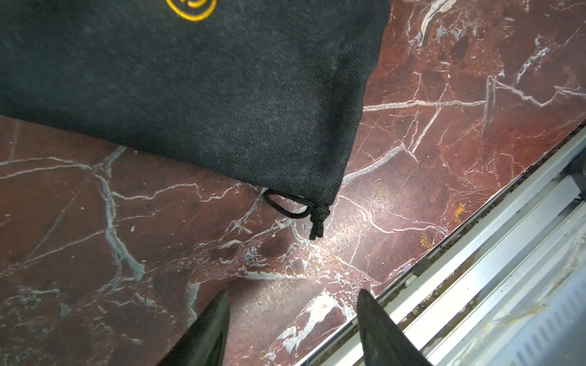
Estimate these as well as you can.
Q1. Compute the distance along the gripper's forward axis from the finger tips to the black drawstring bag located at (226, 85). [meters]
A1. 0.059 meters or so.

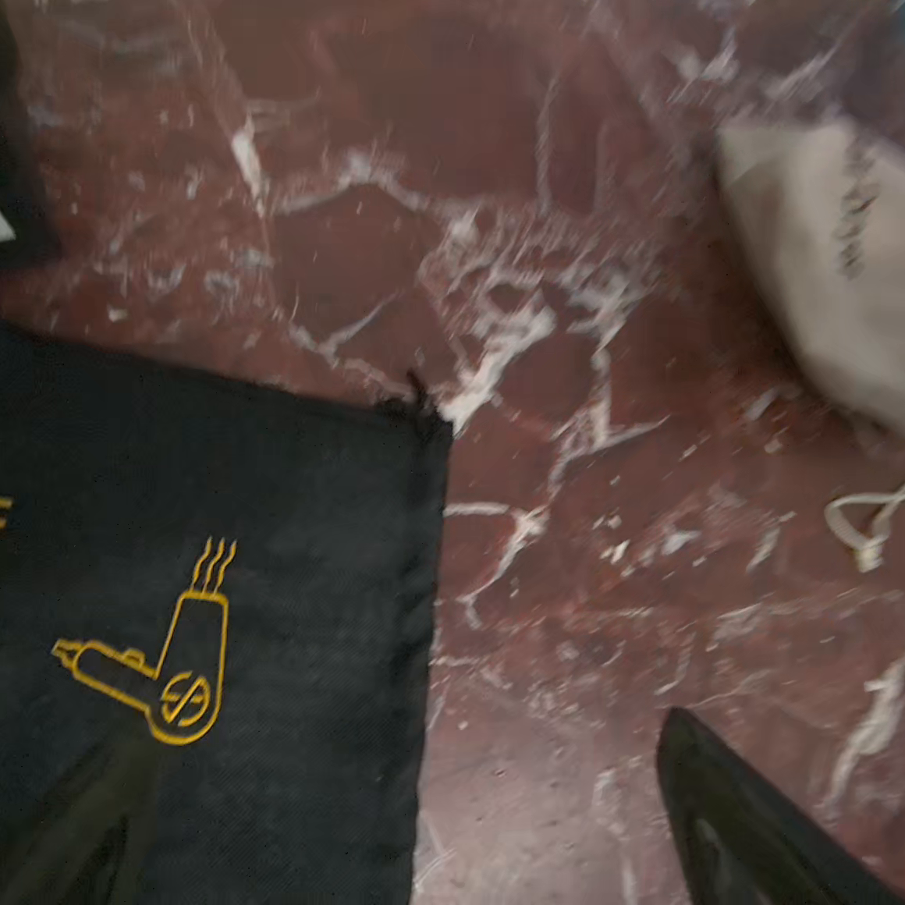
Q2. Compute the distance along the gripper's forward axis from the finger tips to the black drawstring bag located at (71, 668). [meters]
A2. 0.076 meters or so.

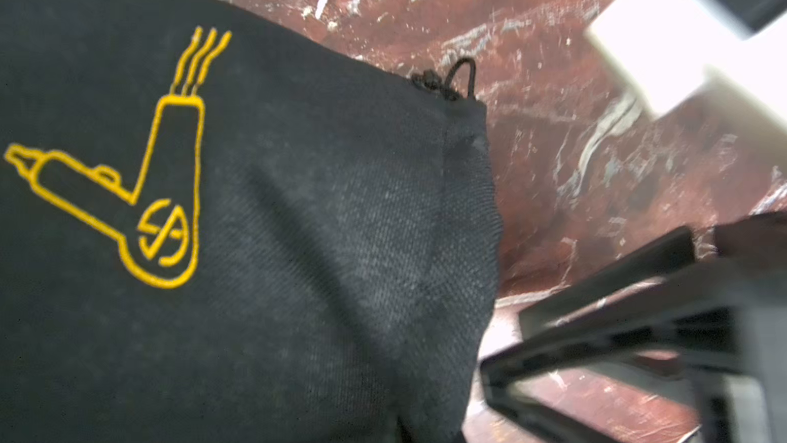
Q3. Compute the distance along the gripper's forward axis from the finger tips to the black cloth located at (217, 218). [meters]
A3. 0.051 meters or so.

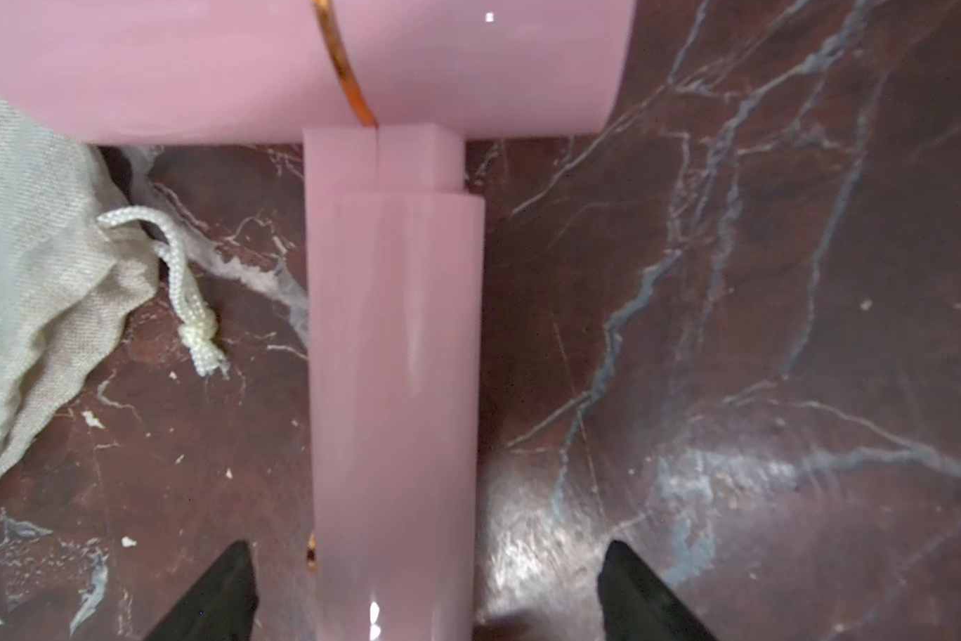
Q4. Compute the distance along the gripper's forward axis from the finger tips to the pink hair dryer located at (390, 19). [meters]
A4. 0.009 meters or so.

